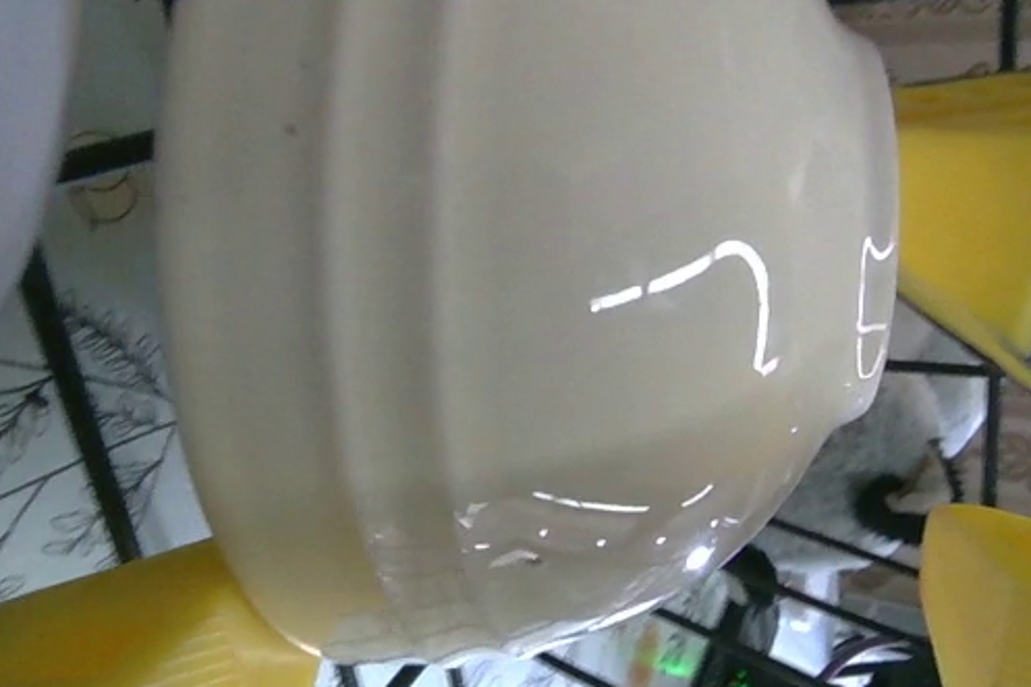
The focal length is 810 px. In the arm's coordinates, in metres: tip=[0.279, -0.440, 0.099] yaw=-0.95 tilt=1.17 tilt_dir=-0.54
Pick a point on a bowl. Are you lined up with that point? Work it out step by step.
Bowl: at (527, 210)
Spot straight below the gripper: (161, 460)
Offset right in the picture ~ -0.025 m (as if seen from straight overhead; perspective puts the point's pixel right of the landing spot)
Offset up in the picture ~ 0.040 m
Picture right, in the arm's axes = (cos(yaw), sin(yaw)) = (cos(-0.95), sin(-0.95)) = (0.582, -0.813)
Picture up, in the arm's axes = (-sin(yaw), cos(yaw)) = (0.813, 0.582)
Move = offset right * picture right + offset up * picture up = -0.025 * (0.582, -0.813) + 0.040 * (0.813, 0.582) = (0.018, 0.044) m
Target = tip + move = (0.279, -0.440) + (0.018, 0.044) = (0.297, -0.396) m
Length of the move = sqrt(0.018**2 + 0.044**2) = 0.048 m
Lined up (within 0.02 m)? 0.048 >= 0.02, so no
